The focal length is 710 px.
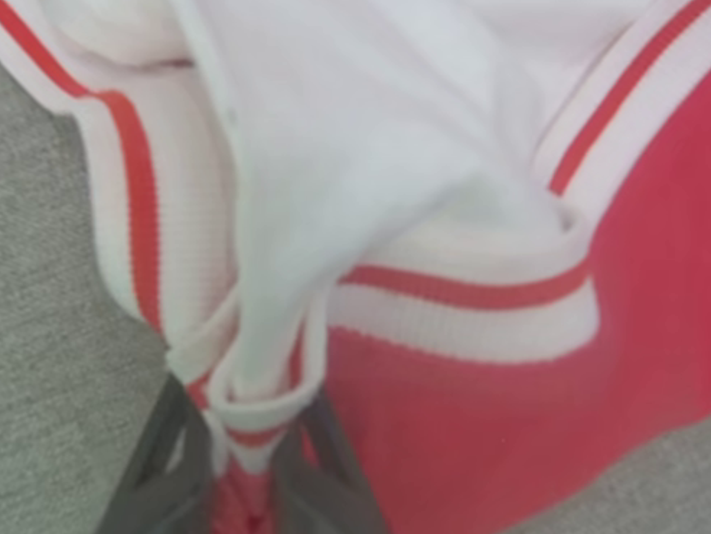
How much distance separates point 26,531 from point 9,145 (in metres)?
0.070

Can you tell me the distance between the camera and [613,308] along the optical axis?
13.8 centimetres

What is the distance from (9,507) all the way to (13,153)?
0.210 ft

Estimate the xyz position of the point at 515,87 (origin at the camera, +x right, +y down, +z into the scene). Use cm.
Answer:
(2.9, -3.2, 13.4)

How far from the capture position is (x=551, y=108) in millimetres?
143

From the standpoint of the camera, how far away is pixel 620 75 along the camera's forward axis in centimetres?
14.4

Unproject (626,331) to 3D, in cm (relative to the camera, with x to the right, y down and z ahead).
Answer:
(5.1, 1.2, 14.0)

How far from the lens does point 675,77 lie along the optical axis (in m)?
0.147

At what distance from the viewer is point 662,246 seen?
14.4cm

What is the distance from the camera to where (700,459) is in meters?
0.147

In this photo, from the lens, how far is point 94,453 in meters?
0.118

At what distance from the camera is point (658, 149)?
145 mm

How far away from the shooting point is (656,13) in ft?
0.484

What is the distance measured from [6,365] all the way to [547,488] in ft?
0.340

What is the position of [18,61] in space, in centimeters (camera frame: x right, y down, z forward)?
(-6.2, -3.8, 12.7)

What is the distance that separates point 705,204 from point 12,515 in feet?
0.471
